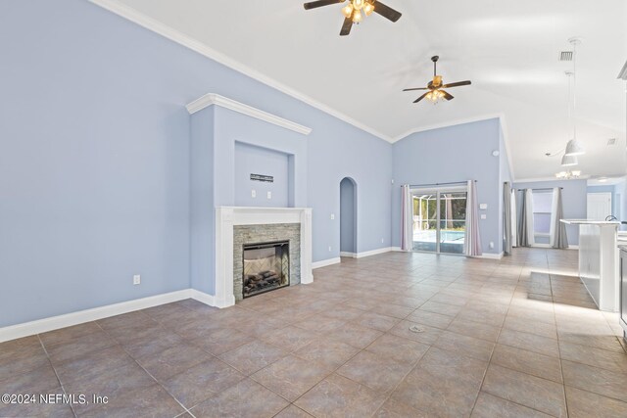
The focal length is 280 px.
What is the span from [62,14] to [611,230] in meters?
6.92

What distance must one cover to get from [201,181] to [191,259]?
117 cm

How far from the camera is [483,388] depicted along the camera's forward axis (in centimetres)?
194

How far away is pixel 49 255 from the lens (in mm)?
2924

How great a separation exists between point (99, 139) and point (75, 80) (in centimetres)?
66

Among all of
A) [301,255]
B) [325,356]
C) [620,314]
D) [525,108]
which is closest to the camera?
[325,356]

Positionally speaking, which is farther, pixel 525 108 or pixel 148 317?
pixel 525 108

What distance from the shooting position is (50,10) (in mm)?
2959

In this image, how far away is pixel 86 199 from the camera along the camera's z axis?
3164mm

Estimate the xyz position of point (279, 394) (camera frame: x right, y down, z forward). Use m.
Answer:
(-0.23, 1.26, 1.88)

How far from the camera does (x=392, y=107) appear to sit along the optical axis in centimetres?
736

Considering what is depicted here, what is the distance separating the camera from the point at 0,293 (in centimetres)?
266

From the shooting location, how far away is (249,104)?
486 centimetres

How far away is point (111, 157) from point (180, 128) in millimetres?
981

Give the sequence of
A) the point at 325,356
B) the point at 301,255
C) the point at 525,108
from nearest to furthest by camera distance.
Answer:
1. the point at 325,356
2. the point at 301,255
3. the point at 525,108

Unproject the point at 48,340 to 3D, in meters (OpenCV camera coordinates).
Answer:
(-2.57, 1.27, 2.68)

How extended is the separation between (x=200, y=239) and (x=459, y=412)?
136 inches

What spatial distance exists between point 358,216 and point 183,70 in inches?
209

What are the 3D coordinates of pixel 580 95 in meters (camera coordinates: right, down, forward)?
(5.41, -2.30, 5.60)

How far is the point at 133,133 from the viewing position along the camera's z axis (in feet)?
11.6

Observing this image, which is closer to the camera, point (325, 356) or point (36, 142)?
point (325, 356)

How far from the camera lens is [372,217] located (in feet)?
27.5

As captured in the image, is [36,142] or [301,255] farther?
[301,255]
